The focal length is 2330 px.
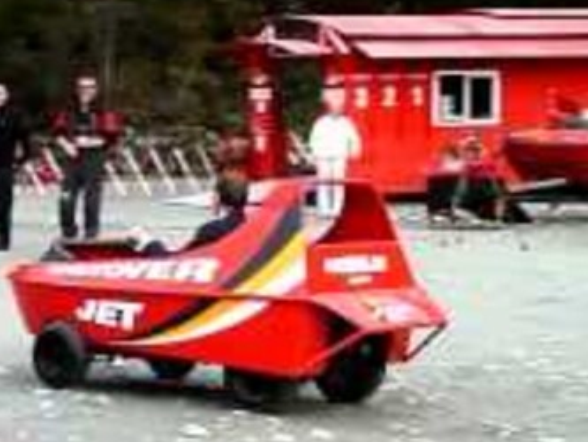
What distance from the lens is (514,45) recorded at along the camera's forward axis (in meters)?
36.8

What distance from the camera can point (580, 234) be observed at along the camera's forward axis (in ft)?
101

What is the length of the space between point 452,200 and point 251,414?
1887cm

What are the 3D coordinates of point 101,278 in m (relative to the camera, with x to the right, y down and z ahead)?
(-1.14, 0.34, 13.86)

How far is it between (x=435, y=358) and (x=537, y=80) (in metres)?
21.3

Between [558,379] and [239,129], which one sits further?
[239,129]

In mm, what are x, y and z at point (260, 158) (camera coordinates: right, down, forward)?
(-512, -955, 35693)

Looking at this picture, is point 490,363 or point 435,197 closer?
point 490,363

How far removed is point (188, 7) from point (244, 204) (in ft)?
152

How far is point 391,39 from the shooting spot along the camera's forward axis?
118ft

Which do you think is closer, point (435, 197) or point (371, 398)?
point (371, 398)

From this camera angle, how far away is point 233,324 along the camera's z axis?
523 inches

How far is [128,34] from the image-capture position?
5793cm

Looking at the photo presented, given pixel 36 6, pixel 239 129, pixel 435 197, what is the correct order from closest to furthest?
pixel 435 197 < pixel 239 129 < pixel 36 6

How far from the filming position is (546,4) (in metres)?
61.6

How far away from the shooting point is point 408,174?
1416 inches

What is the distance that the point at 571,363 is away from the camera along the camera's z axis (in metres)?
16.1

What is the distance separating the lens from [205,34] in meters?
59.1

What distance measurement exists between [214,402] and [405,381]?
173cm

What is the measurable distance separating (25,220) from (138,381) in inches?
715

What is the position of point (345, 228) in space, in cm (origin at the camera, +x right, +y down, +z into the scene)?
(30, 5, 1367)

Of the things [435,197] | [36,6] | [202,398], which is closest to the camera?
[202,398]

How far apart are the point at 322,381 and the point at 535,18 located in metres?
25.5
